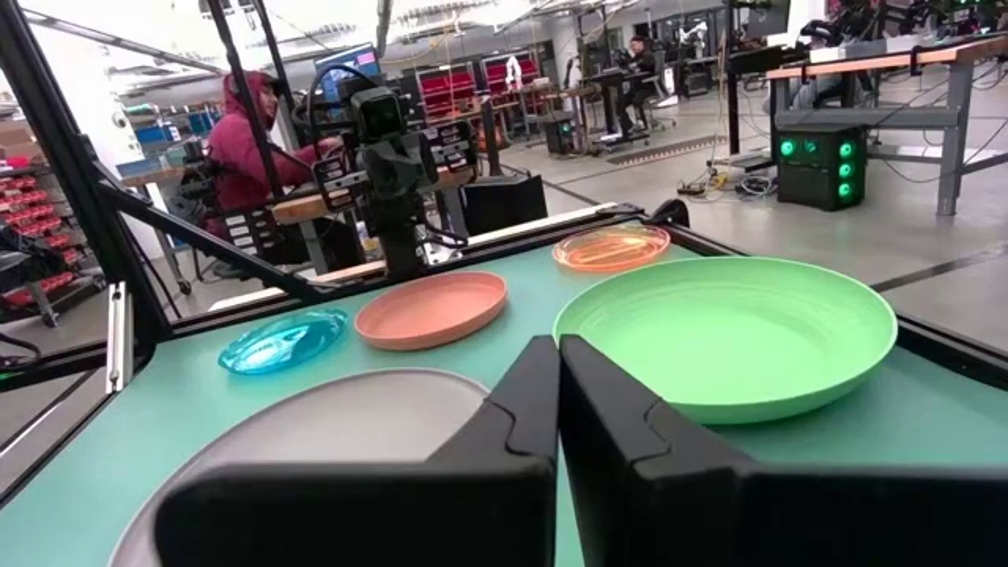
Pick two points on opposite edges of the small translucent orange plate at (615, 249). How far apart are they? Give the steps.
Actual span ≈ 15.4 cm
Edges: (553, 256), (669, 242)
Span in pixels = √((669 - 553)² + (256 - 242)²) = 117 px
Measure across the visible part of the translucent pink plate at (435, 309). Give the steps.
Actual span ≈ 18.1 cm
Edges: (360, 332), (506, 290)
Span in pixels = √((506 - 360)² + (332 - 290)²) = 152 px
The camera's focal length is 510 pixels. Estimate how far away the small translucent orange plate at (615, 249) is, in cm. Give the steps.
Depth = focal length × actual span / span in pixels = 510 × 15.4 / 117 = 67.1 cm
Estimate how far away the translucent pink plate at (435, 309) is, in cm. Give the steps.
Depth = focal length × actual span / span in pixels = 510 × 18.1 / 152 = 60.7 cm
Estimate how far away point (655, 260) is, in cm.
65.8
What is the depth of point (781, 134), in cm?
355.0
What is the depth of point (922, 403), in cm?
33.3
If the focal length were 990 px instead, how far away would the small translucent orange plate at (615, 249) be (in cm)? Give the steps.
Depth = focal length × actual span / span in pixels = 990 × 15.4 / 117 = 130.3 cm
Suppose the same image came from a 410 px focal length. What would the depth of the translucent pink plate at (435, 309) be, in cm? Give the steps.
Depth = focal length × actual span / span in pixels = 410 × 18.1 / 152 = 48.8 cm
